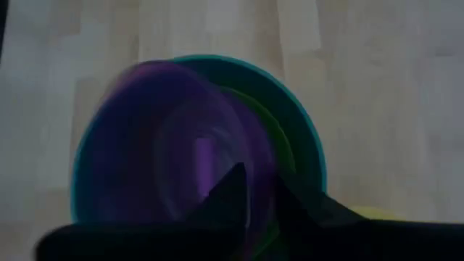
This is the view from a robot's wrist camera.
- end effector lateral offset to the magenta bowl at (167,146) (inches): 2.0 left
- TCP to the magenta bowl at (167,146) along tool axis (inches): 1.3
